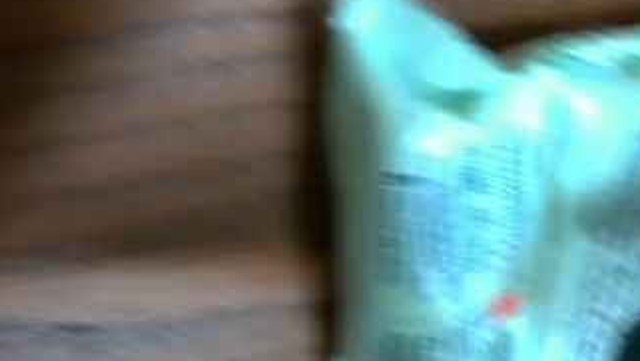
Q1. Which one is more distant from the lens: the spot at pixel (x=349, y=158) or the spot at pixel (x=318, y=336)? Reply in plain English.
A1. The spot at pixel (x=318, y=336) is more distant.

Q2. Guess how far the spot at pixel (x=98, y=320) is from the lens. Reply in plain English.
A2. Estimated at 3.9 inches.

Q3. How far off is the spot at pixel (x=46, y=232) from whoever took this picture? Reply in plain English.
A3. Looks like 3.6 inches.

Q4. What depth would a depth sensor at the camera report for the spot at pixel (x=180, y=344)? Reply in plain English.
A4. Estimated at 4.1 inches.

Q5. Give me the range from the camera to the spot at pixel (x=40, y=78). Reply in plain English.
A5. Around 3.3 inches.

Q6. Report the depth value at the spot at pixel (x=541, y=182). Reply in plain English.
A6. That's 3.3 inches.

